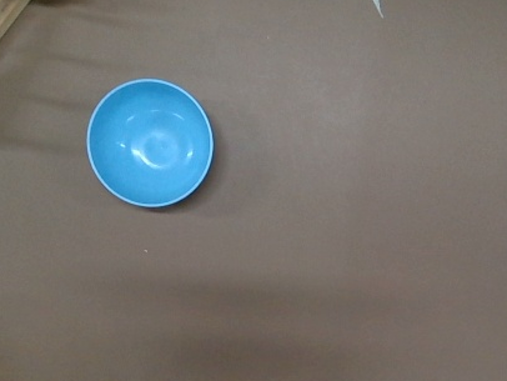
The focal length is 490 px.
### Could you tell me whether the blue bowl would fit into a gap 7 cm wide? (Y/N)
N

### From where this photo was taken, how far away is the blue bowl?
54.8 cm or so.

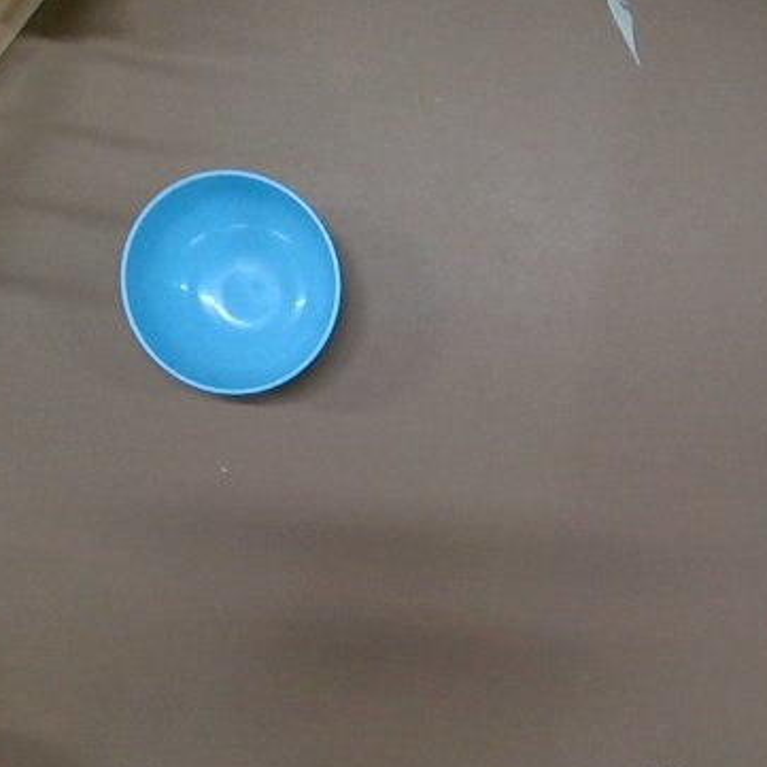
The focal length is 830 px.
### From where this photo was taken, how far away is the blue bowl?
53.4 cm or so.

